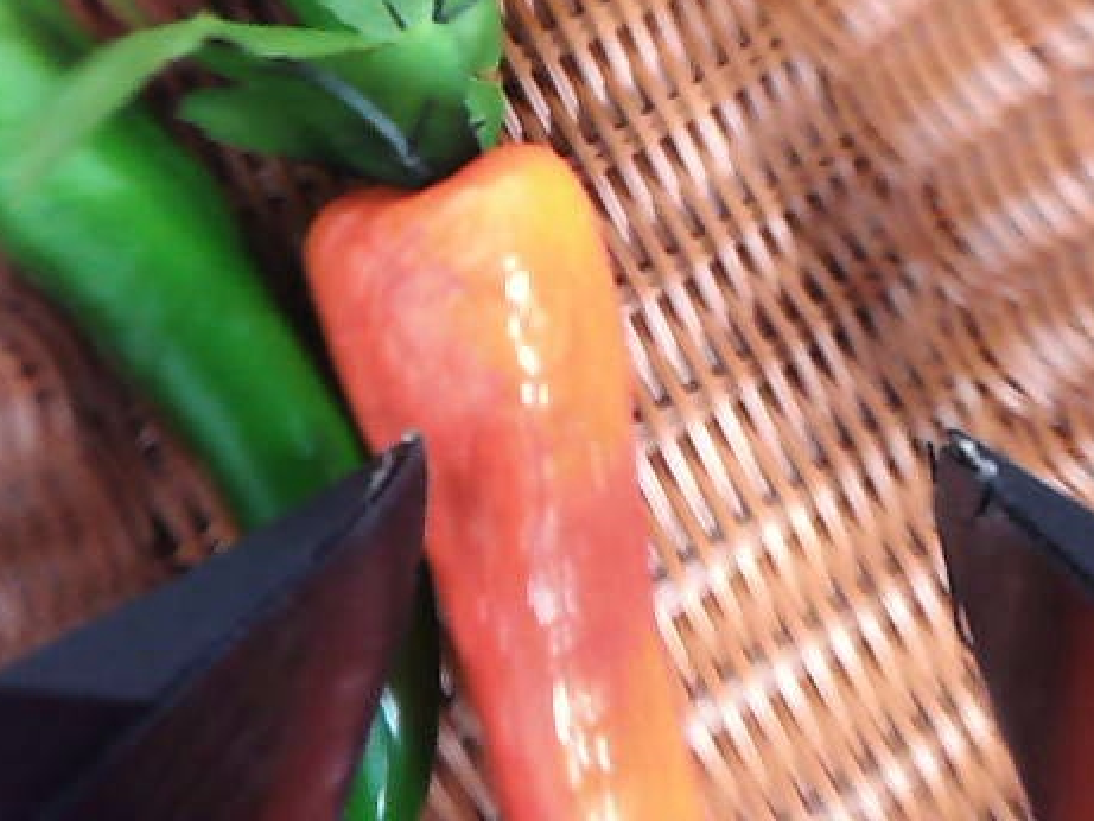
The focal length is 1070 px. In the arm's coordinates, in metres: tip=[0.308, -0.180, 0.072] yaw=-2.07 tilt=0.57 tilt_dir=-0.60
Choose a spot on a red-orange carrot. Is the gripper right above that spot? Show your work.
Red-orange carrot: pixel (504, 468)
Where the gripper would land: (667, 473)
Offset right in the image ≈ -0.023 m
Offset up in the image ≈ 0.001 m
Image right, in the arm's axes = (cos(yaw), sin(yaw)) = (cos(-2.07), sin(-2.07)) = (-0.479, -0.878)
Image up, in the arm's axes = (-sin(yaw), cos(yaw)) = (0.878, -0.479)
Move = offset right * image right + offset up * image up = -0.023 * (-0.479, -0.878) + 0.001 * (0.878, -0.479) = (0.012, 0.020) m
Target = tip + move = (0.308, -0.180) + (0.012, 0.020) = (0.320, -0.160) m
Distance to move = sqrt(0.012^2 + 0.020^2) = 0.023 m
Lined up (within 0.02 m)? 0.023 >= 0.02, so no
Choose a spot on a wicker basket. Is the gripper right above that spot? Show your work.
Wicker basket: pixel (902, 157)
Where the gripper would land: (667, 473)
Offset right in the image ≈ 0.041 m
Offset up in the image ≈ 0.054 m
Image right, in the arm's axes = (cos(yaw), sin(yaw)) = (cos(-2.07), sin(-2.07)) = (-0.479, -0.878)
Image up, in the arm's axes = (-sin(yaw), cos(yaw)) = (0.878, -0.479)
Move = offset right * image right + offset up * image up = 0.041 * (-0.479, -0.878) + 0.054 * (0.878, -0.479) = (0.028, -0.062) m
Target = tip + move = (0.308, -0.180) + (0.028, -0.062) = (0.336, -0.242) m
Distance to move = sqrt(0.028^2 + (-0.062)^2) = 0.068 m
Lined up (within 0.02 m)? 0.068 >= 0.02, so no
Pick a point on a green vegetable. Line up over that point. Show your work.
Green vegetable: pixel (119, 252)
Where the gripper would land: (667, 473)
Offset right in the image ≈ -0.077 m
Offset up in the image ≈ 0.031 m
Image right, in the arm's axes = (cos(yaw), sin(yaw)) = (cos(-2.07), sin(-2.07)) = (-0.479, -0.878)
Image up, in the arm's axes = (-sin(yaw), cos(yaw)) = (0.878, -0.479)
Move = offset right * image right + offset up * image up = -0.077 * (-0.479, -0.878) + 0.031 * (0.878, -0.479) = (0.064, 0.053) m
Target = tip + move = (0.308, -0.180) + (0.064, 0.053) = (0.372, -0.127) m
Distance to move = sqrt(0.064^2 + 0.053^2) = 0.083 m
Lined up to begin with (within 0.02 m)? 0.083 >= 0.02, so no
